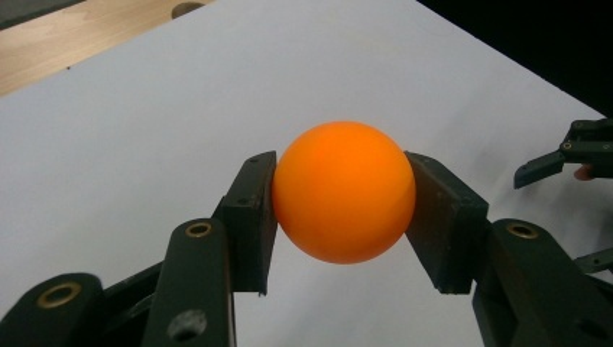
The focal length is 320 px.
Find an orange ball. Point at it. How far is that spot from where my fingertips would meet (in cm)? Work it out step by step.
Where the fingertips would meet: at (334, 179), depth ≈ 11.2 cm
Orange ball: at (343, 181), depth ≈ 8.1 cm
Forward = object depth − fingertip depth = 8.1 − 11.2 = -3.1 cm
Right of the fingertips ≈ 0.0 cm
Down from the fingertips ≈ 0.0 cm
Total distance = √(forward² + right² + down²) = √((-3.1)² + 0.0² + 0.0²) = 3.1 cm
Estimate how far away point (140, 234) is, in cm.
22.1
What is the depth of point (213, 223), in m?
0.075
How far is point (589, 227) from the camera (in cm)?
29.8
